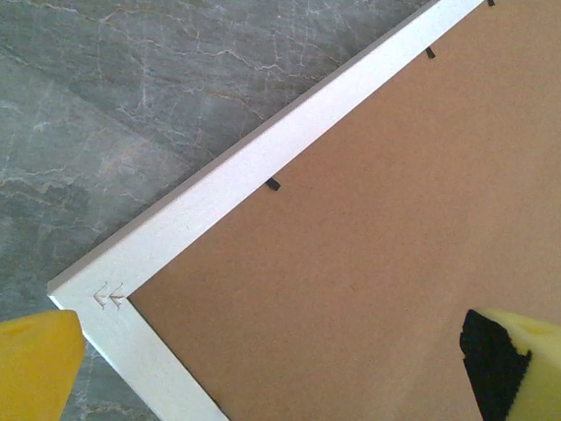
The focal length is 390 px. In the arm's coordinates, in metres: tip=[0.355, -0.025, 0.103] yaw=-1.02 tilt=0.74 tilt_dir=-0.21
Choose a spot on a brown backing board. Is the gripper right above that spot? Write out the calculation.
Brown backing board: pixel (317, 307)
Going straight down, the gripper lands at: (171, 280)
Error right in the picture: about 0.075 m
Error up in the picture: about -0.021 m
Picture right, in the arm's axes = (cos(yaw), sin(yaw)) = (cos(-1.02), sin(-1.02)) = (0.523, -0.852)
Picture up, in the arm's axes = (-sin(yaw), cos(yaw)) = (0.852, 0.523)
Move = error right * picture right + error up * picture up = 0.075 * (0.523, -0.852) + (-0.021) * (0.852, 0.523) = (0.021, -0.075) m
Target = tip + move = (0.355, -0.025) + (0.021, -0.075) = (0.376, -0.100) m
Distance to move = sqrt(0.021^2 + (-0.075)^2) = 0.078 m
Lined up (within 0.02 m)? 0.078 >= 0.02, so no
